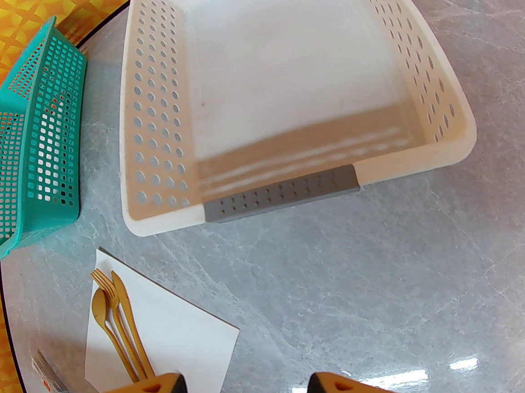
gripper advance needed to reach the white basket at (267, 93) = 20.3 centimetres
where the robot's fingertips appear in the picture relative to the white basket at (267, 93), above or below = below
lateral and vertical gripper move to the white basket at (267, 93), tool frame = 2.1 centimetres to the right, then 7.5 centimetres up
